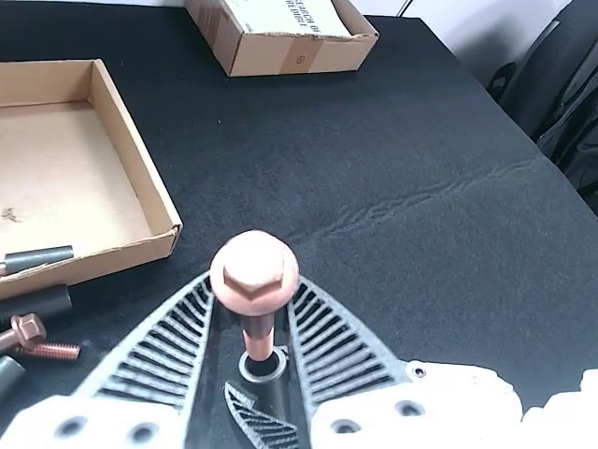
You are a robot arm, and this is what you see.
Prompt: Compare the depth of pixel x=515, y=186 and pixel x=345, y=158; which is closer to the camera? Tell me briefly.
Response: Pixel x=345, y=158.

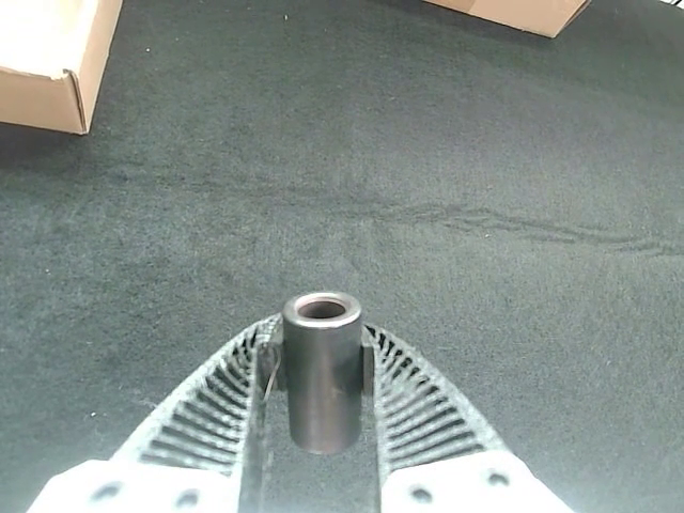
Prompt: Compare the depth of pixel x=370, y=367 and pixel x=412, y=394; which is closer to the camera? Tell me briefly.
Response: Pixel x=412, y=394.

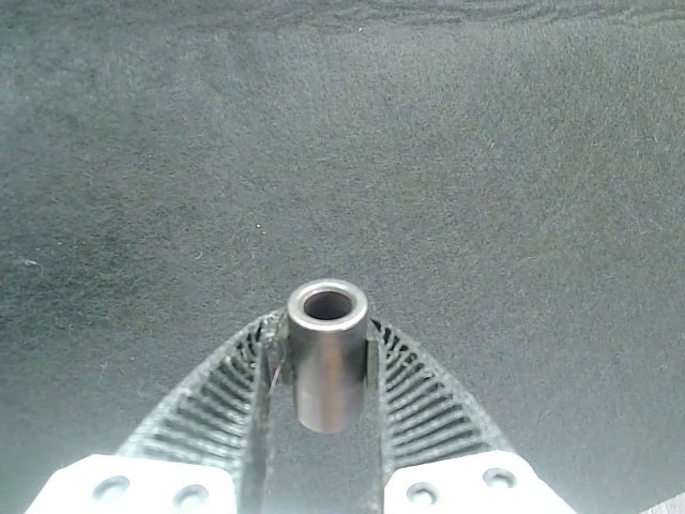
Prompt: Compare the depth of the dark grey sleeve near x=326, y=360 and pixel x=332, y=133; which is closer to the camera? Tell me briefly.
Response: The dark grey sleeve near x=326, y=360.

